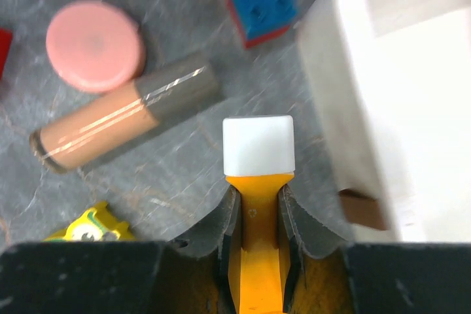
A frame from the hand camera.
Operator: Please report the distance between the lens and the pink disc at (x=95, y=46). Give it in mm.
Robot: 172mm
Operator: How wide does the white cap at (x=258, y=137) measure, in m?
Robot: 0.034m
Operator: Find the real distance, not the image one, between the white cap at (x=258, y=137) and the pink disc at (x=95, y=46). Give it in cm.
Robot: 12.5cm
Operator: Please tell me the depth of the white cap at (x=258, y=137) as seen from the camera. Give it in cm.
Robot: 13.0cm
